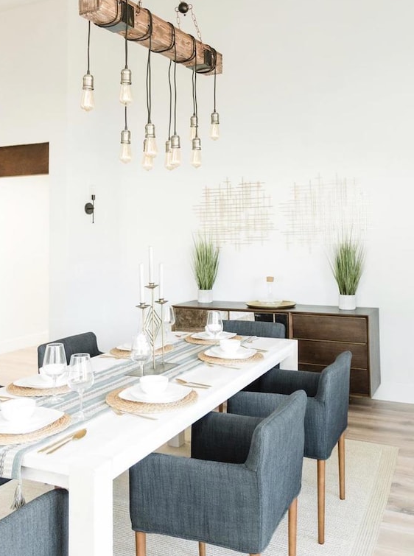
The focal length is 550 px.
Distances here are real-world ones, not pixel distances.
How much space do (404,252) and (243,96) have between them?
1.87 metres

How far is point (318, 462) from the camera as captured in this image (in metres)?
2.35

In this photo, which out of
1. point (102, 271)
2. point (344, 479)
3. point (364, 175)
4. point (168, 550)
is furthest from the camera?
point (102, 271)

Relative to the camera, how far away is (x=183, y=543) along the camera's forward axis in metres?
2.33

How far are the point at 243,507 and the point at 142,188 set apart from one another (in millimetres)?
3941

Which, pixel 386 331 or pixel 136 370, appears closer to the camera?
pixel 136 370

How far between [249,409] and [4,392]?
102cm

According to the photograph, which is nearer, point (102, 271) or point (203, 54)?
point (203, 54)

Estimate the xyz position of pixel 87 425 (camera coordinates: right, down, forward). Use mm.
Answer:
(-376, 463, 1731)

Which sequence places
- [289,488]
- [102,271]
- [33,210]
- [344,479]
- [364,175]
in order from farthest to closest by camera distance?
[33,210] > [102,271] > [364,175] > [344,479] > [289,488]

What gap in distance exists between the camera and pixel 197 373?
2.37 meters

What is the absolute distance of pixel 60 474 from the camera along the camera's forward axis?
1.45 metres

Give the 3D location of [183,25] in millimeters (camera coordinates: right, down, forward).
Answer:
(-217, -2289, 4937)

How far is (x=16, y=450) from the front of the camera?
1510mm

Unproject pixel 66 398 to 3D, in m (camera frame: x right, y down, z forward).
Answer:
(-0.51, 0.44, 2.00)

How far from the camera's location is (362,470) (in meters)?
3.02

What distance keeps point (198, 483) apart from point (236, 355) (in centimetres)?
96

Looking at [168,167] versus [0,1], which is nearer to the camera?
[168,167]

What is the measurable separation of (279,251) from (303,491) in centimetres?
225

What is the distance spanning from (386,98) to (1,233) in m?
4.52

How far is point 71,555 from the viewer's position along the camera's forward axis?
142 centimetres

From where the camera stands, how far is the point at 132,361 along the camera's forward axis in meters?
2.60

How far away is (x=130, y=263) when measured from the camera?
5296mm
